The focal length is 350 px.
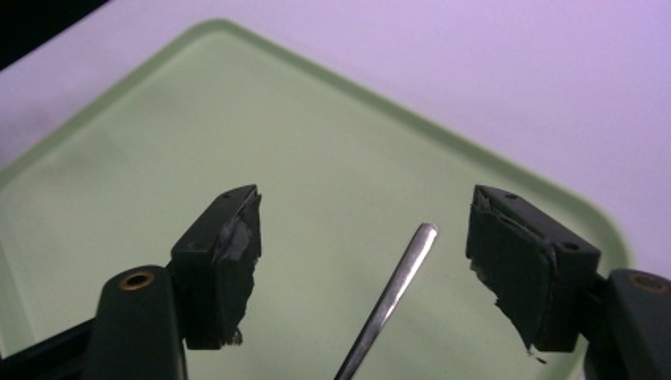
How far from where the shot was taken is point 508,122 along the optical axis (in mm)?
213

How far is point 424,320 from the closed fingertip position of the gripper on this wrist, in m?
0.09

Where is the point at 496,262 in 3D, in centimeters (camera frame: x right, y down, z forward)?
(4.0, 1.8, 8.6)

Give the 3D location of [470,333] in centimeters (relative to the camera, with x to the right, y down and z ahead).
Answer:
(6.3, 6.6, 15.8)

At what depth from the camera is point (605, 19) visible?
23.6cm

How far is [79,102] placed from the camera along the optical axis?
1.088ft

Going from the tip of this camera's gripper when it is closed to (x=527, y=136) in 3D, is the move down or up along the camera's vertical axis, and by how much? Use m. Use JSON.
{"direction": "up", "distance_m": 0.038}

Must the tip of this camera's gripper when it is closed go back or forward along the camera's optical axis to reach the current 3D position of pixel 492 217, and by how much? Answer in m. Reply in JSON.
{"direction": "back", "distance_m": 0.025}

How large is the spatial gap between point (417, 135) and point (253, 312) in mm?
143

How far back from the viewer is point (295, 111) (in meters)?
0.26

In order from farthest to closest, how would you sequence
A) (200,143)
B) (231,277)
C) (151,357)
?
1. (200,143)
2. (231,277)
3. (151,357)

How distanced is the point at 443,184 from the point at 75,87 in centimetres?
37.2

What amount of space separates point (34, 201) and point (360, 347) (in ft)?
0.92

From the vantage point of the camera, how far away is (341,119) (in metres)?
0.24

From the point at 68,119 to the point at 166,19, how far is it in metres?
0.15

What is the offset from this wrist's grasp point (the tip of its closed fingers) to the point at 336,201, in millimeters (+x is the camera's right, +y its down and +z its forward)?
(-8, 1, 97)

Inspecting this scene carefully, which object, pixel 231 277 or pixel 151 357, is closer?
pixel 151 357

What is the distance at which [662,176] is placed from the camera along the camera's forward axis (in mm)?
176

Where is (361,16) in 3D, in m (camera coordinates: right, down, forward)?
(0.023, -0.151, 0.299)

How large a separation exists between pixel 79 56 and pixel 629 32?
499mm

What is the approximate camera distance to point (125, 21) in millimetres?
391

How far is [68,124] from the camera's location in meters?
0.30

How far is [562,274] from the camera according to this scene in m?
0.07

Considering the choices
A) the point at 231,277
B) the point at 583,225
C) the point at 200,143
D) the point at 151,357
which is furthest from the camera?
the point at 200,143

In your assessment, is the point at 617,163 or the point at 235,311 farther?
the point at 617,163

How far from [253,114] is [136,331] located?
22.7cm

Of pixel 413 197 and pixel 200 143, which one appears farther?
pixel 200 143
